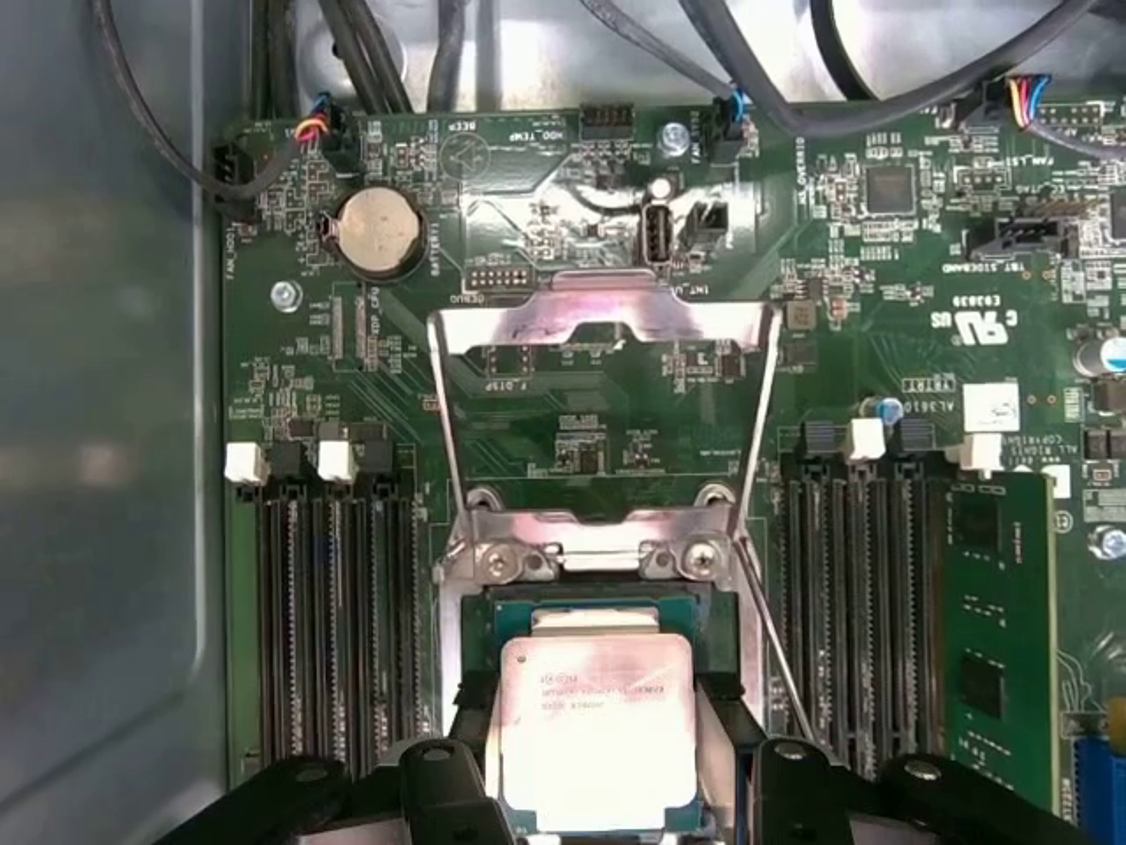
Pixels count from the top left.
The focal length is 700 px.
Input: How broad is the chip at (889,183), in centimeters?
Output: Somewhere near 1 centimeter.
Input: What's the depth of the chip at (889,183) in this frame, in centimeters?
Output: 17 centimeters.
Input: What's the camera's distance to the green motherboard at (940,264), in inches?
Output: Close to 7 inches.
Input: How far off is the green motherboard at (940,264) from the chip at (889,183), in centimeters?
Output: It comes to 2 centimeters.
